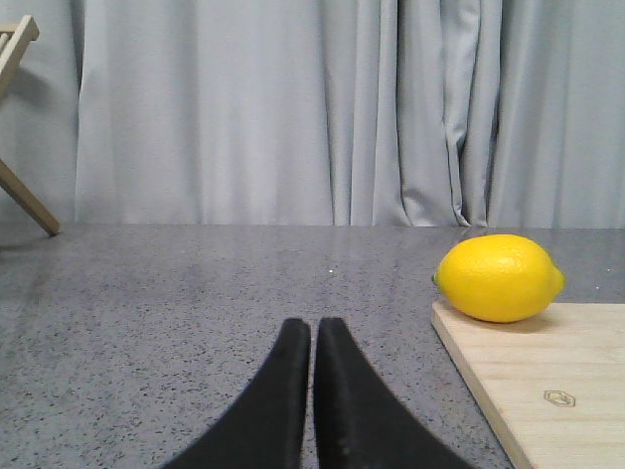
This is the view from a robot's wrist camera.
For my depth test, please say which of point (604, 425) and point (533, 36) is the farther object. point (533, 36)
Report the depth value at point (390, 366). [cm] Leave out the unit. 35.2
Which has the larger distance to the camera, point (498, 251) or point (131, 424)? point (498, 251)
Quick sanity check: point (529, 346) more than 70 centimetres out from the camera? Nope.
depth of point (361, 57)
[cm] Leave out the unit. 65.7
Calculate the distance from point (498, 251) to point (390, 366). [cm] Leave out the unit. 11.3
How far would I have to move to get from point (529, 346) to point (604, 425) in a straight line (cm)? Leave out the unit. 8.5
